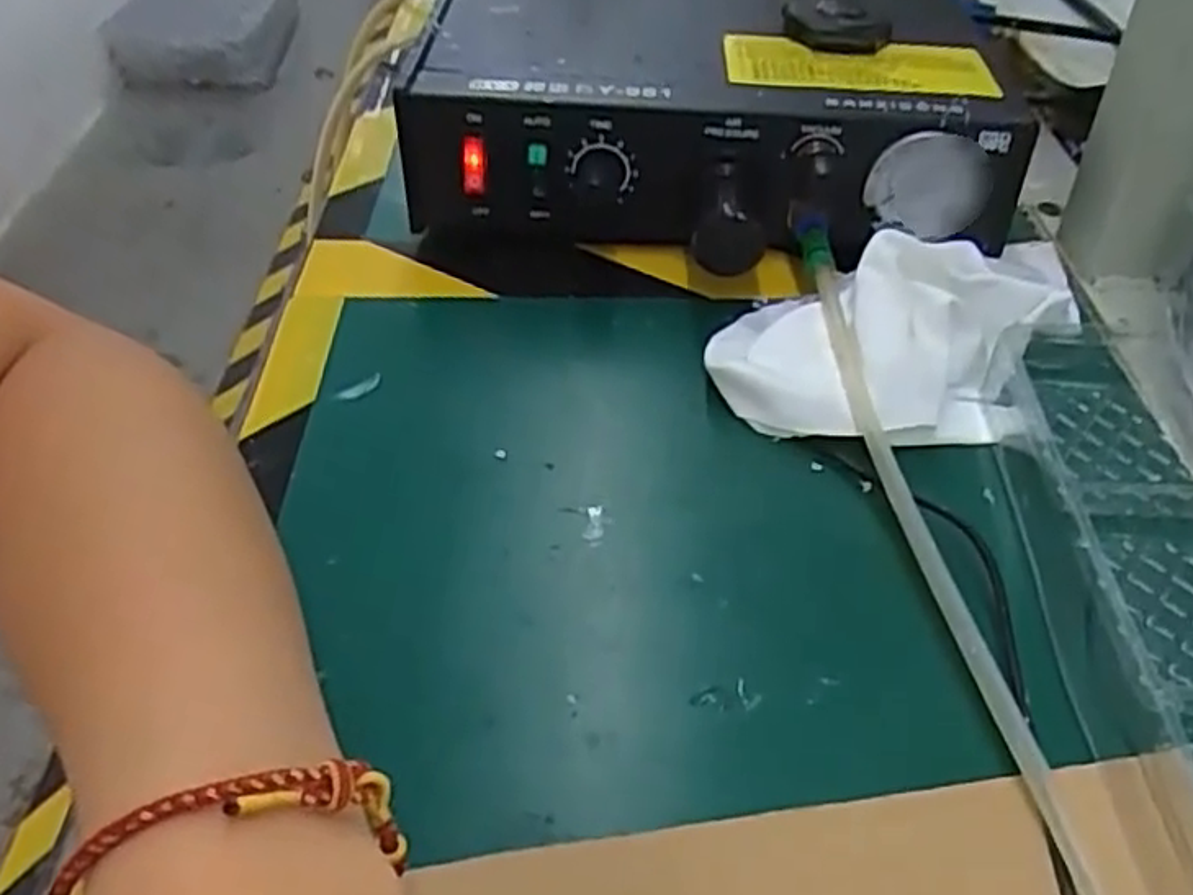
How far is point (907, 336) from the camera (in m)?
0.326
